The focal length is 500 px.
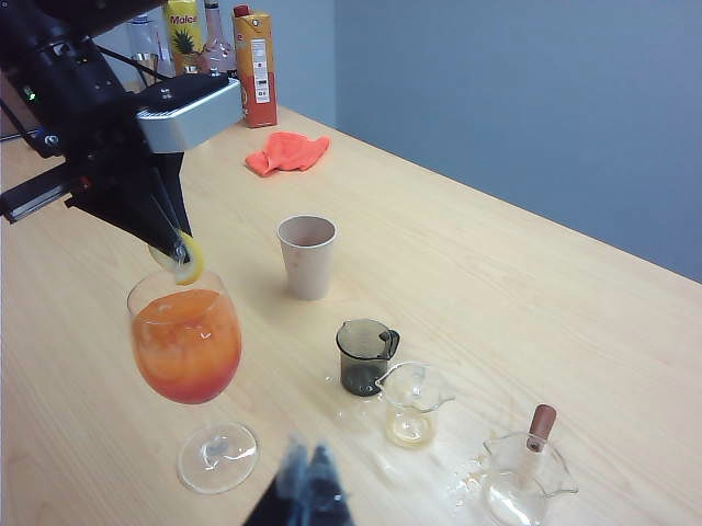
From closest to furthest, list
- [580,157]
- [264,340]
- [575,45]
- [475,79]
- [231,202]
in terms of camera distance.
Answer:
[264,340] < [231,202] < [575,45] < [580,157] < [475,79]

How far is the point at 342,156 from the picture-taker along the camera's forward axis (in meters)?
1.036

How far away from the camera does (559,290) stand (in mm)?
685

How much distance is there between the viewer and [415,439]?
49.0cm

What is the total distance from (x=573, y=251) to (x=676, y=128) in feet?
3.004

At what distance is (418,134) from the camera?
6.773ft

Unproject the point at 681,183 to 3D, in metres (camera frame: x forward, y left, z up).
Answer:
(1.443, -0.935, 0.225)

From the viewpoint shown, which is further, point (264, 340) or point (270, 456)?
point (264, 340)

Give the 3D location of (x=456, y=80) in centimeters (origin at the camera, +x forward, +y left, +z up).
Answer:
(182.3, -36.3, 66.0)

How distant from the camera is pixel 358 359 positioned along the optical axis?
1.627 feet

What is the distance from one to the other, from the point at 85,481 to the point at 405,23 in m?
1.854

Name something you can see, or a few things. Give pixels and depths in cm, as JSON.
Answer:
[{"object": "orange cloth", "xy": [289, 152], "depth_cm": 98.7}, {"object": "bottle", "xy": [182, 33], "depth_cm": 111.5}, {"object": "orange juice carton", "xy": [256, 66], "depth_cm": 107.4}]

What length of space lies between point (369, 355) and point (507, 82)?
1423 millimetres

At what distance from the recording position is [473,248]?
0.766 metres

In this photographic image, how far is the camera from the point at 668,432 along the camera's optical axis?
504 millimetres

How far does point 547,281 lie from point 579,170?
1.098 metres

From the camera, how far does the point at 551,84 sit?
1.591m

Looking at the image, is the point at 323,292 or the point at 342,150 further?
the point at 342,150
